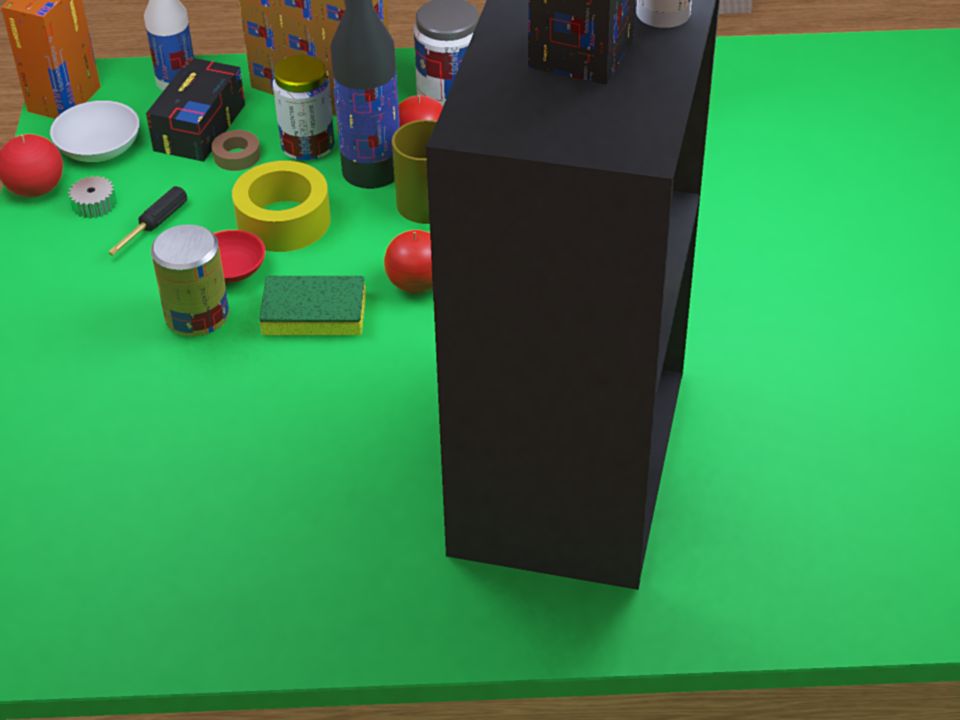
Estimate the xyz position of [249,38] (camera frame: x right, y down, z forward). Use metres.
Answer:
(-0.298, -0.416, 2.188)

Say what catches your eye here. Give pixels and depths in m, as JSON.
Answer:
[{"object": "gear", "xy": [92, 197], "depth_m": 2.056}, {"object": "box", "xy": [51, 54], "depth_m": 2.126}]

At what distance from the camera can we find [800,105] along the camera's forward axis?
2.202 meters

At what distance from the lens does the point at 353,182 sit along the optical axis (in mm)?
2096

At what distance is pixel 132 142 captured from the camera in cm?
213.4

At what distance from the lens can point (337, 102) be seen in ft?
6.648

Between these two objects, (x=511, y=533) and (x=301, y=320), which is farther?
(x=301, y=320)

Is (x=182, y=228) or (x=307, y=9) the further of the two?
(x=307, y=9)

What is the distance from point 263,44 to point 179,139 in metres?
0.173

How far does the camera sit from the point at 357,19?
1.944m

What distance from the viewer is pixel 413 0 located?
405.0cm

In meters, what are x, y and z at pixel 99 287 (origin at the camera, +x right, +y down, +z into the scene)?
(-0.445, -0.085, 1.975)

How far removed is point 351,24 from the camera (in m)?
1.948

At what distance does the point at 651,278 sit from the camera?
1364 millimetres

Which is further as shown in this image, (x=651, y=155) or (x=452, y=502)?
(x=452, y=502)

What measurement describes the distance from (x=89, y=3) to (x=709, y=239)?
2483mm

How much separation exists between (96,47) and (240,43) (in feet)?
1.099

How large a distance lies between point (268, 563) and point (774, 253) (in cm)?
72.1
